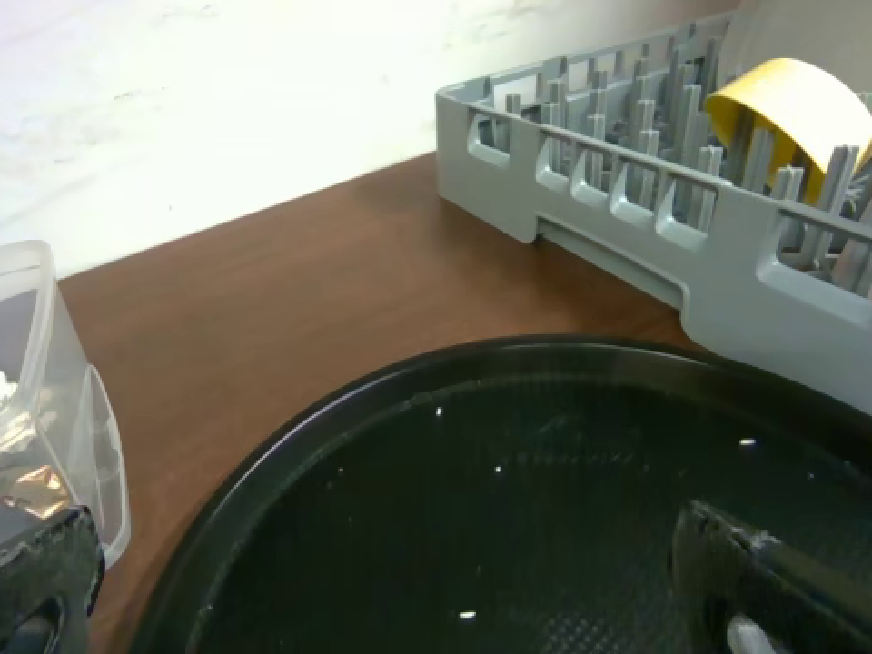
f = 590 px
1. How much do the fingers need to go left or right to get in line with the yellow bowl at (802, 102)? Report lengths in cm. Just the number. Count right as positive.
27.7
2. Need the vertical delta between the gripper's pointing axis and the yellow bowl at (802, 102) in tool coordinates. Report lengths in cm. Just the number. Use signs: + is down.
-3.6
3. How much distance separates the camera from the yellow bowl at (802, 102)? Report lengths in cm. Just the number.
39.3
